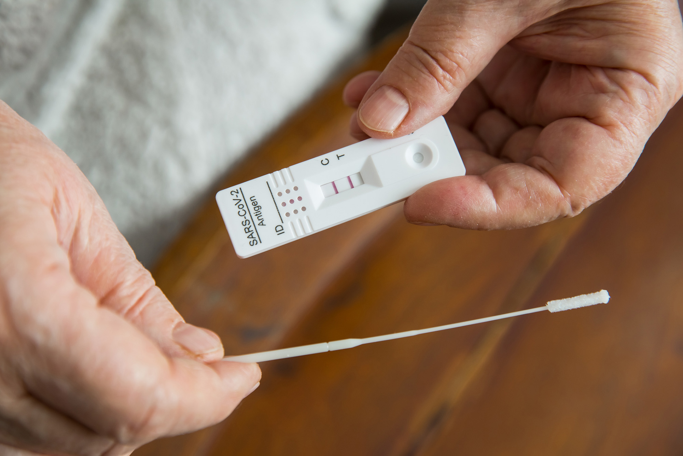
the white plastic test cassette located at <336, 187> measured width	0.8 inches
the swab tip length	0.7 inches
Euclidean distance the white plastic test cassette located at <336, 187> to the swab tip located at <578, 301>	3.0 inches
